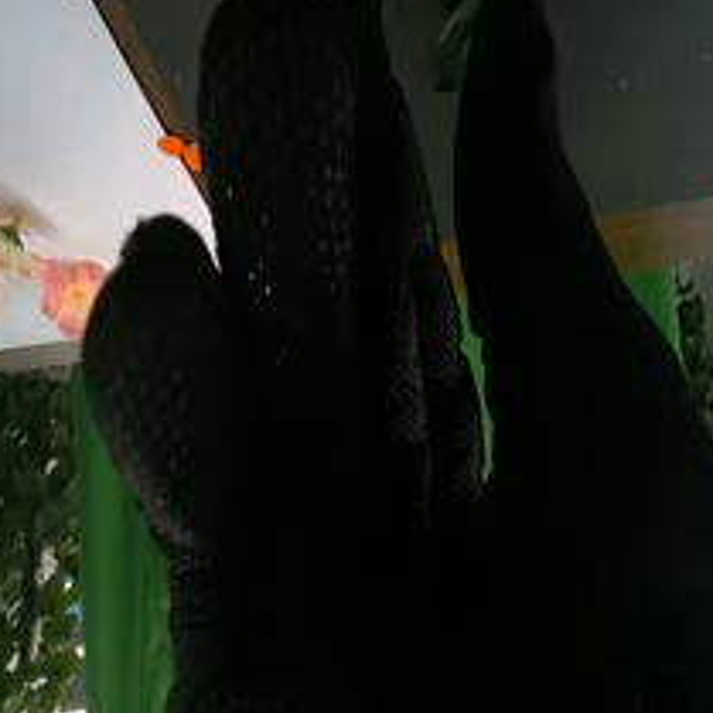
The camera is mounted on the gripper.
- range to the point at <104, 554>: 124 centimeters.
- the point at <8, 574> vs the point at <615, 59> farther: The point at <8, 574>.
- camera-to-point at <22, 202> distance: 23 centimeters.
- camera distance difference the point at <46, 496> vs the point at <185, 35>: 247 centimeters.
